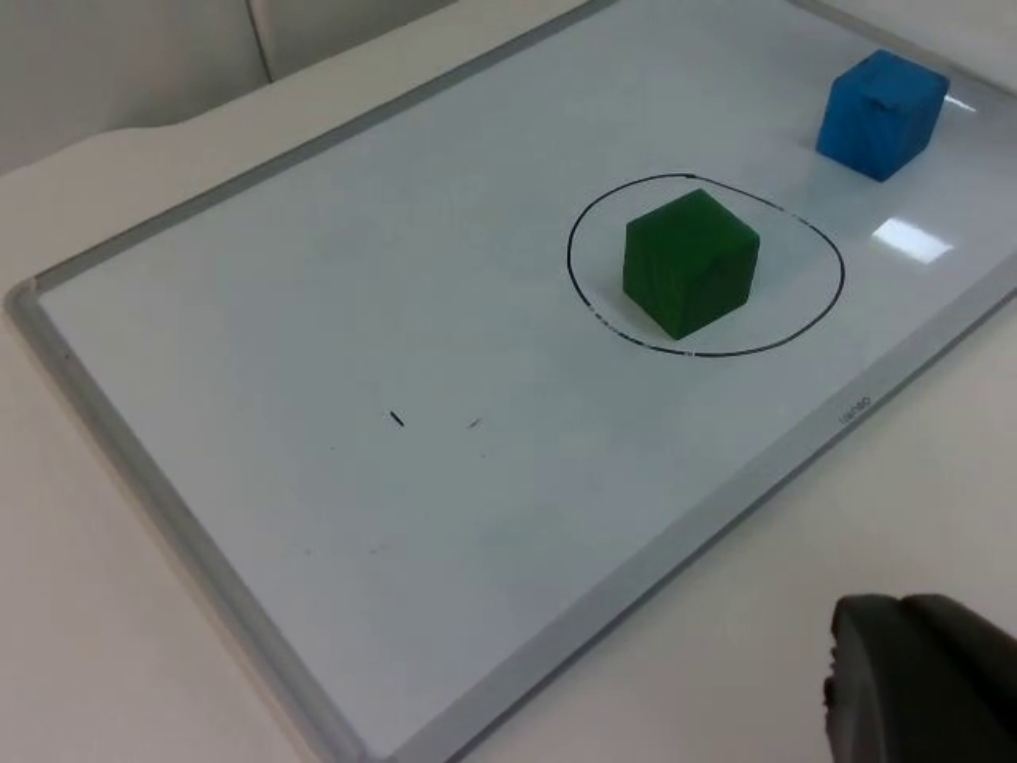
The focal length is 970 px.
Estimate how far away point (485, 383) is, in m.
0.514
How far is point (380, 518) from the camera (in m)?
0.463
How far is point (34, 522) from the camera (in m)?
0.477
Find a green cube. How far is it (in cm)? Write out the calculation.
Location: (692, 263)
Edges: (626, 294), (754, 230)
Span in pixels = sqrt((754 - 626)**2 + (294 - 230)**2) = 143 px
Physical span ~ 7.6 cm
Distance = focal length * physical span / span in pixels = 970 * 7.6 / 143 = 51.6 cm
